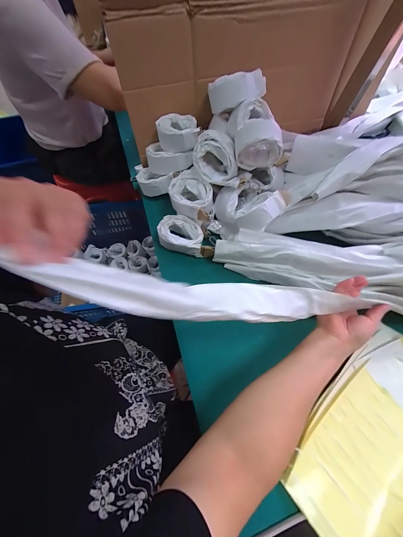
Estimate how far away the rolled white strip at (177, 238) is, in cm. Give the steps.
Endpoints: (158, 236), (203, 236)
Actual size ≈ 10.8 cm
Apparent size = 203 − 158 = 45 px
Focal length ≈ 220 px
Depth = focal length × actual size ÷ apparent size = 220 × 10.8 ÷ 45 = 52.8 cm
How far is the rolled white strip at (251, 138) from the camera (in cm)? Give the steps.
Endpoints: (245, 101), (264, 168)
Actual size ≈ 15.4 cm
Apparent size = √((264 − 245)² + (168 − 101)²) = 70 px
Depth = focal length × actual size ÷ apparent size = 220 × 15.4 ÷ 70 = 48.4 cm
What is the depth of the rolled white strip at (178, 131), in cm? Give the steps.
Endpoints: (156, 131), (201, 131)
Actual size ≈ 10.8 cm
Apparent size = 201 − 156 = 45 px
Depth = focal length × actual size ÷ apparent size = 220 × 10.8 ÷ 45 = 52.8 cm
